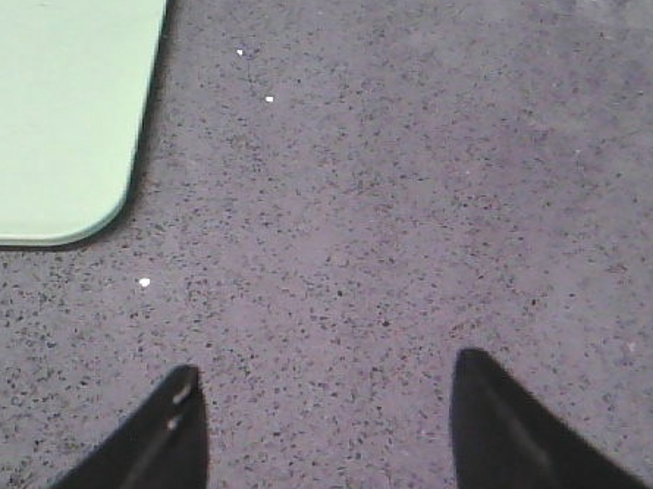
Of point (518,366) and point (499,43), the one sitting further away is point (499,43).
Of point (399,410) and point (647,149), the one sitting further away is point (647,149).
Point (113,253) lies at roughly 0.358 m from the camera.
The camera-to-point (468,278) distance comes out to 0.359 m.
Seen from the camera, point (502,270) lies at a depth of 0.362 m.
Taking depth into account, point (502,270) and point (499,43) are 0.184 m apart.
